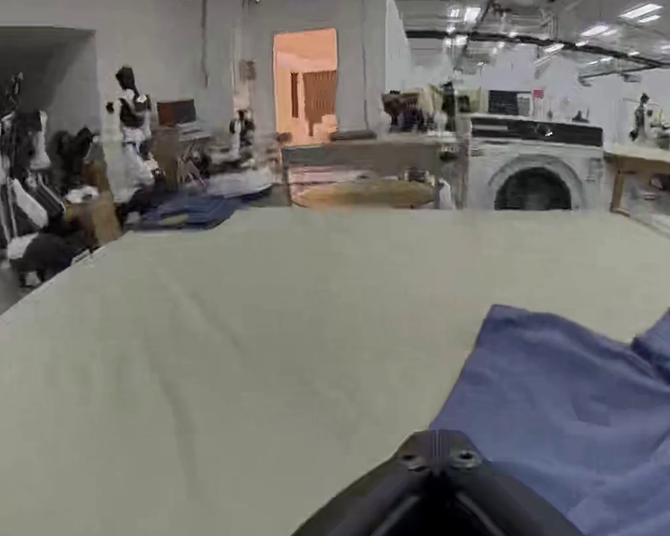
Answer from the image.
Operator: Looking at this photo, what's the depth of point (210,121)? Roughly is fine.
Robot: 5.7 meters
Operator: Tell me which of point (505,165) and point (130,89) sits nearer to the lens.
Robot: point (505,165)
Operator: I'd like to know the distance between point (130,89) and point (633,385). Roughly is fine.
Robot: 4.1 meters
